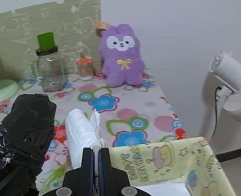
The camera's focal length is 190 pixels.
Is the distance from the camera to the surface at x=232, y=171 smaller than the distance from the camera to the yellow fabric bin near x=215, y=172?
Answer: nope
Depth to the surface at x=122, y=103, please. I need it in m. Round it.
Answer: 0.53 m
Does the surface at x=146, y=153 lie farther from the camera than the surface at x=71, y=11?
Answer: nope
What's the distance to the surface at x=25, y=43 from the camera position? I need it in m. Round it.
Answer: 0.65 m
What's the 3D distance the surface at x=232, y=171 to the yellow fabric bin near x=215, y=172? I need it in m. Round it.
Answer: 1.21 m
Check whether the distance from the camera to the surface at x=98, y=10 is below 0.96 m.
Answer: yep
